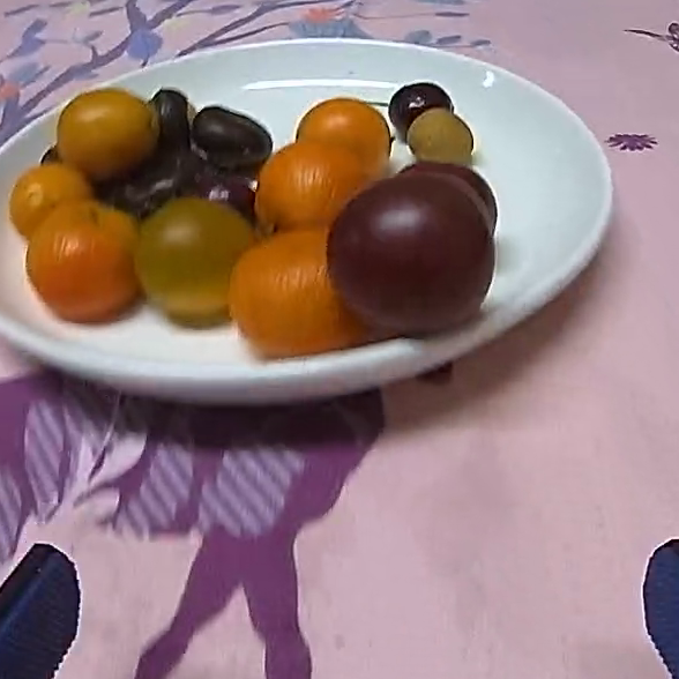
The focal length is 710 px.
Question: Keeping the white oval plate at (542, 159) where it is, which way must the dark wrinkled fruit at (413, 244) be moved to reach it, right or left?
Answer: right

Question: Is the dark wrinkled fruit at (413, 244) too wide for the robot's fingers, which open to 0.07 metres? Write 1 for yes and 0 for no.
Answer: 0

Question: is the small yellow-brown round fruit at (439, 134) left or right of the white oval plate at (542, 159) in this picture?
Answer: left

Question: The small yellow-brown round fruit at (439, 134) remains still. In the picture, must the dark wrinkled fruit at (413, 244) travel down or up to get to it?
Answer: up

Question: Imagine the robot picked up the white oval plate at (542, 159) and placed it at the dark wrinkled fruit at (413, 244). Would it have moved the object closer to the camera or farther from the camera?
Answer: closer

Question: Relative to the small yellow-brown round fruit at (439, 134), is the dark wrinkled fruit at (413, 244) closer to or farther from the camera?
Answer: closer

